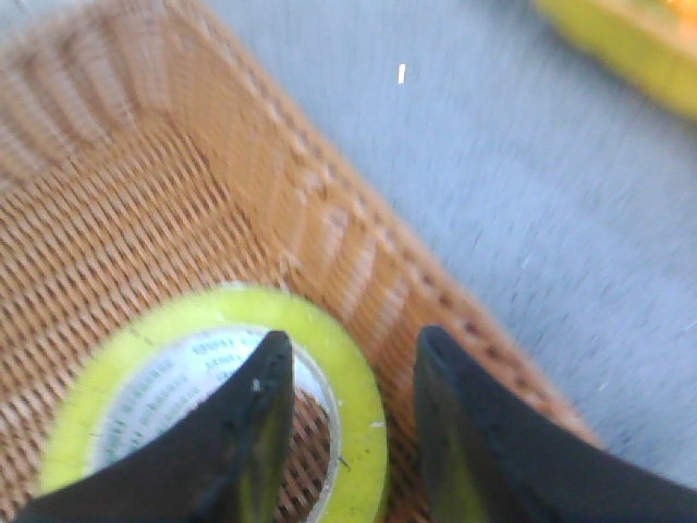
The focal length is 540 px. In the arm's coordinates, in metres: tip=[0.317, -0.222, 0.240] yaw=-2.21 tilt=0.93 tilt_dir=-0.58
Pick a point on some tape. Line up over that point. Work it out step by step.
Tape: at (160, 365)
Where the gripper would land: (355, 452)
Error right in the picture ≈ -0.070 m
Error up in the picture ≈ 0.030 m
Picture right, in the arm's axes = (cos(yaw), sin(yaw)) = (cos(-2.21), sin(-2.21)) = (-0.597, -0.803)
Picture up, in the arm's axes = (-sin(yaw), cos(yaw)) = (0.803, -0.597)
Move = error right · picture right + error up · picture up = -0.070 · (-0.597, -0.803) + 0.030 · (0.803, -0.597) = (0.066, 0.038) m
Goal = tip + move = (0.317, -0.222) + (0.066, 0.038) = (0.383, -0.184) m
Length of the move = √(0.066² + 0.038²) = 0.076 m
Lined up to begin with (within 0.02 m)? 0.076 ≥ 0.02, so no
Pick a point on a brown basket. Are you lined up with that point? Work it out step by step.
Brown basket: at (163, 174)
Where the gripper would land: (355, 452)
Error right in the picture ≈ -0.108 m
Error up in the picture ≈ 0.154 m
Picture right, in the arm's axes = (cos(yaw), sin(yaw)) = (cos(-2.21), sin(-2.21)) = (-0.597, -0.803)
Picture up, in the arm's axes = (-sin(yaw), cos(yaw)) = (0.803, -0.597)
Move = error right · picture right + error up · picture up = -0.108 · (-0.597, -0.803) + 0.154 · (0.803, -0.597) = (0.188, -0.005) m
Goal = tip + move = (0.317, -0.222) + (0.188, -0.005) = (0.505, -0.227) m
Length of the move = √(0.188² + (-0.005)²) = 0.188 m
Lined up (within 0.02 m)? 0.188 ≥ 0.02, so no
